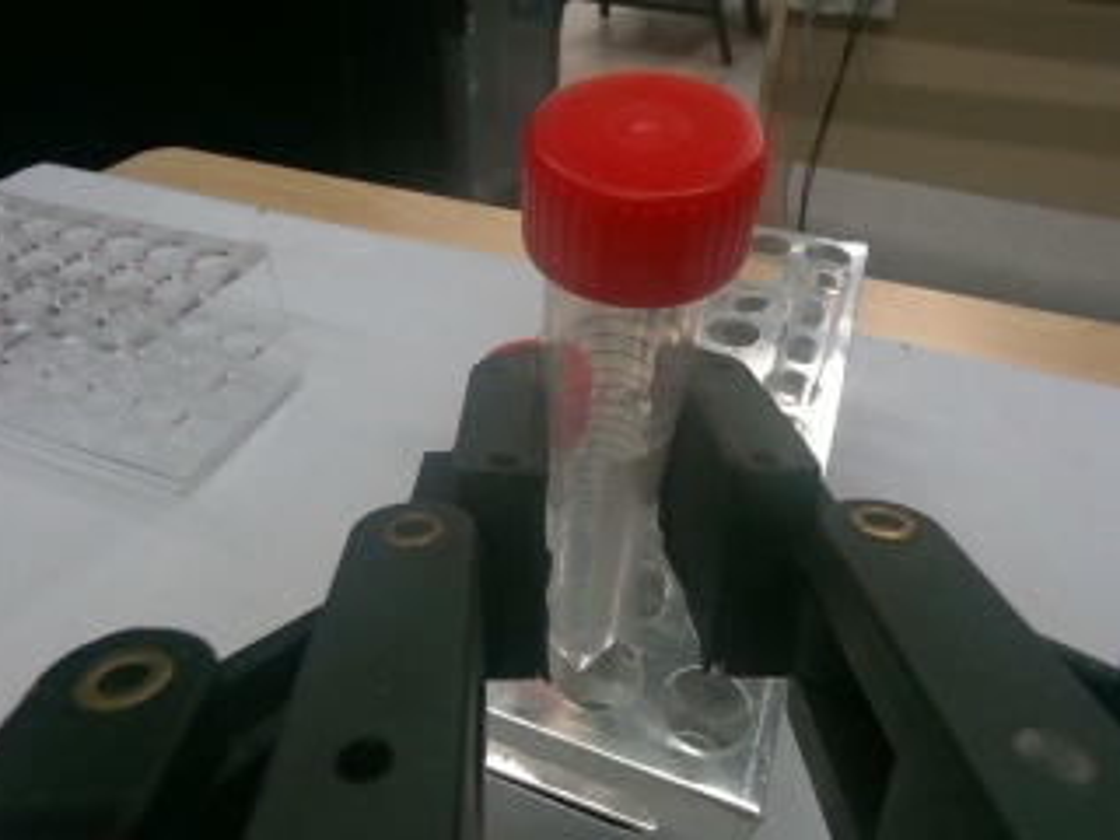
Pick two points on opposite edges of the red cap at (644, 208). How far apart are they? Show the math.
Real span ≈ 2.0 cm
Edges: (644, 75), (644, 306)
Span in pixels = 306 - 75 = 231 px
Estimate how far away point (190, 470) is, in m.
0.30
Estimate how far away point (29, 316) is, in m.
0.28
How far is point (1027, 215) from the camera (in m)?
2.10
